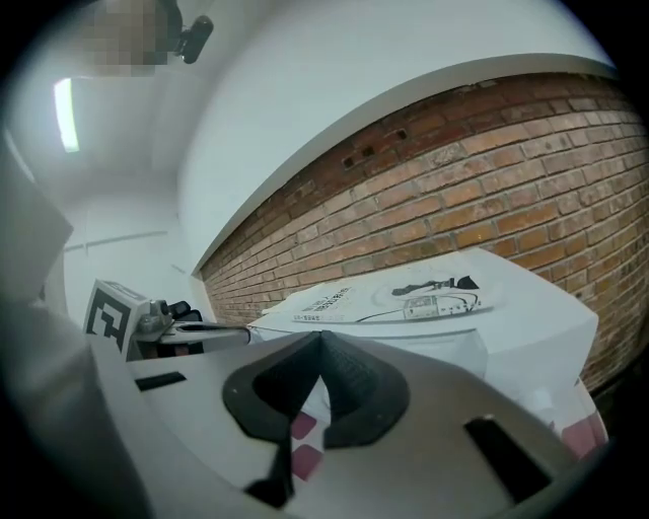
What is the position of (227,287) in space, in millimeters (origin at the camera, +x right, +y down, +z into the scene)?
(-904, 276, 1277)

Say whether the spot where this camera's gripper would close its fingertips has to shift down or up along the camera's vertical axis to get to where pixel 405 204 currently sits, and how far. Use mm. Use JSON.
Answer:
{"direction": "up", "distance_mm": 213}

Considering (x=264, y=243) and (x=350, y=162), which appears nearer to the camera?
(x=350, y=162)

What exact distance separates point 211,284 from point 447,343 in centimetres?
212.3

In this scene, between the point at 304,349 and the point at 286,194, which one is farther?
the point at 286,194

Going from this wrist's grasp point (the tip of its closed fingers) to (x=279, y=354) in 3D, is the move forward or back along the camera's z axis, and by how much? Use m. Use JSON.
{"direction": "back", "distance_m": 0.036}

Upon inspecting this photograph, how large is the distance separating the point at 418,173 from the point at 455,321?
43.8 centimetres

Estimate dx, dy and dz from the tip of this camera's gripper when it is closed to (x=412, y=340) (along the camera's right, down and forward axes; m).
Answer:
(0.084, 0.019, 0.007)

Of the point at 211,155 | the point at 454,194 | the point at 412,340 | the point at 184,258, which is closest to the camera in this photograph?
the point at 412,340

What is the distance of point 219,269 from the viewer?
4.326ft

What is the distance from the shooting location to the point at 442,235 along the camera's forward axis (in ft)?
1.20

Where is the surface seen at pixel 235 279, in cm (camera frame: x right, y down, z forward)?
(-71.6, 17.3, 112.9)

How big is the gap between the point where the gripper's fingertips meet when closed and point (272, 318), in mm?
192

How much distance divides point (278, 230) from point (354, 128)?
541mm

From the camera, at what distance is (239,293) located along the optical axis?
1136 mm

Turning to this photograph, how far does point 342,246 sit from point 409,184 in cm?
30.0

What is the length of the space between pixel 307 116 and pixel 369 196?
1.068 ft

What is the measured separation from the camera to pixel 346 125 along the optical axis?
357 millimetres

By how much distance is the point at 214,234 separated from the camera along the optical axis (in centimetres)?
89.6

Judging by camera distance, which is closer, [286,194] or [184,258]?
[286,194]

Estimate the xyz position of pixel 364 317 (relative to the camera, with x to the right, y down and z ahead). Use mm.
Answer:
(42, 63, 151)

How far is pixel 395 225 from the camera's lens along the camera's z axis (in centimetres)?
43.7

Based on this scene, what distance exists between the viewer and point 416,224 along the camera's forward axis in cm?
40.3

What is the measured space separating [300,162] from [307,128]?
0.12 meters

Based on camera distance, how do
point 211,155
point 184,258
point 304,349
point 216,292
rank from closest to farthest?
1. point 304,349
2. point 211,155
3. point 216,292
4. point 184,258

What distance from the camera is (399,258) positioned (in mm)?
447

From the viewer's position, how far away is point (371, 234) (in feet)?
1.59
